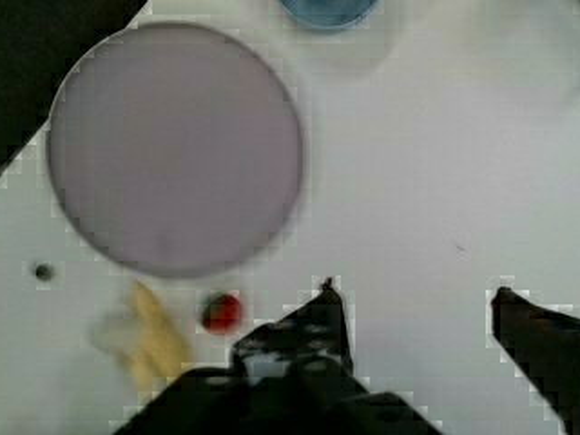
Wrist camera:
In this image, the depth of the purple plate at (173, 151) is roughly 18.6 inches.
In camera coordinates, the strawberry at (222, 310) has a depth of 20.8 inches.
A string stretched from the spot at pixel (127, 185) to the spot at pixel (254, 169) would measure 4.2 inches.
